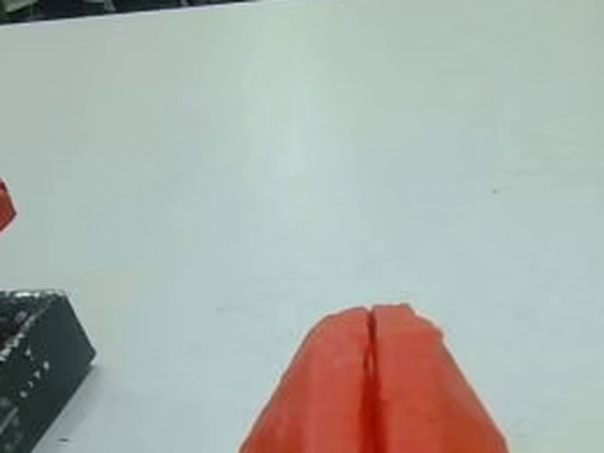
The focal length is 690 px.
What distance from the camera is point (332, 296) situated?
0.240 meters

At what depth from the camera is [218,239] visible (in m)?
0.295

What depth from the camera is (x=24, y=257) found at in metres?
0.310

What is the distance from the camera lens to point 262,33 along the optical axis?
655mm

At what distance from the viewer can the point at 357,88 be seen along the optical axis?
463 mm

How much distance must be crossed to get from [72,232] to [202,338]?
0.403 ft

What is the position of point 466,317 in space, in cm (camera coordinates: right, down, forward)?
(5.2, 2.8, 21.5)

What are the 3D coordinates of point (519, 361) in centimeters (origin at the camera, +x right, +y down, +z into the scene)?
(6.2, 3.8, 19.1)

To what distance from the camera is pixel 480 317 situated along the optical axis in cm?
21.4

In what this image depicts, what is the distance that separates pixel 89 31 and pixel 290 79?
0.357 metres

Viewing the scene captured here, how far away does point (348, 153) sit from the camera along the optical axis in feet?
1.193

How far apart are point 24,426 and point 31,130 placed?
0.325 m

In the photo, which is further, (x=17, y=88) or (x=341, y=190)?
(x=17, y=88)

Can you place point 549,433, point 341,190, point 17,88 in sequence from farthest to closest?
1. point 17,88
2. point 341,190
3. point 549,433

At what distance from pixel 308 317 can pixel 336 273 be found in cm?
3.0

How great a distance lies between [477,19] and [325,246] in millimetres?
372

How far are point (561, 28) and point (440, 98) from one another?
0.506 ft

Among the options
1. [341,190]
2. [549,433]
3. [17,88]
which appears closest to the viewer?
[549,433]

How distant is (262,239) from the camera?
289mm

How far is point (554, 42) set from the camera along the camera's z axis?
0.489 metres

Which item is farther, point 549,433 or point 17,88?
point 17,88

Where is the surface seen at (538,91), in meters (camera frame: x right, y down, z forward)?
(0.134, -0.075, 0.407)
